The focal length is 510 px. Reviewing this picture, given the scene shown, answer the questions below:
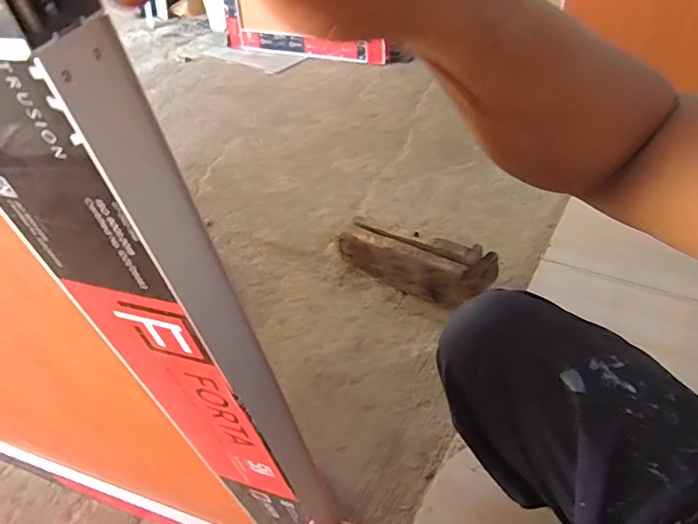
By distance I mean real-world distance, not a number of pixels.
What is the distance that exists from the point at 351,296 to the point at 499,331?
0.619 metres

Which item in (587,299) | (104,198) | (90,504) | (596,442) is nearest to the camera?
(104,198)

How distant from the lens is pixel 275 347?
0.946 metres

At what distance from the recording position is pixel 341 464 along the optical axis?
77.8 centimetres

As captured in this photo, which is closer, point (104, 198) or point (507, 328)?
point (104, 198)

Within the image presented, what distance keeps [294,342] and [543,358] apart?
0.591 m

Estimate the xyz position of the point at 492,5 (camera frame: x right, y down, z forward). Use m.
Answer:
(0.047, -0.083, 0.167)

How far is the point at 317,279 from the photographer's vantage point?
1134 mm

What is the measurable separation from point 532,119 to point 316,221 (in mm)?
1029

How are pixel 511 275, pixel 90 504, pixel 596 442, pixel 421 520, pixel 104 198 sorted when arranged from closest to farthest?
pixel 104 198, pixel 596 442, pixel 421 520, pixel 90 504, pixel 511 275

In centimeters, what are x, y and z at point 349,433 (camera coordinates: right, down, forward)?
(0.1, 27.3, 82.0)

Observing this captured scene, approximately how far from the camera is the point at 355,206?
129.8 cm

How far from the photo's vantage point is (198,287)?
0.803 ft

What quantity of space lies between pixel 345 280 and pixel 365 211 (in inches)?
9.87

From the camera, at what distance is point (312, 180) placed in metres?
1.426

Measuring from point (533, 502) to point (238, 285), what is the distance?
781mm

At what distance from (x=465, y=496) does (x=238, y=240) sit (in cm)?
76.8

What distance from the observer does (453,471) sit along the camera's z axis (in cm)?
74.2

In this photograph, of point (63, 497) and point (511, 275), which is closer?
point (63, 497)

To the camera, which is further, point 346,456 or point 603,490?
point 346,456

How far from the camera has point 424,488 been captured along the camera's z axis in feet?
2.458

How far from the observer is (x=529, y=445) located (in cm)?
46.0

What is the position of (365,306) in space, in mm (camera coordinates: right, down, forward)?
(33, 90, 1035)
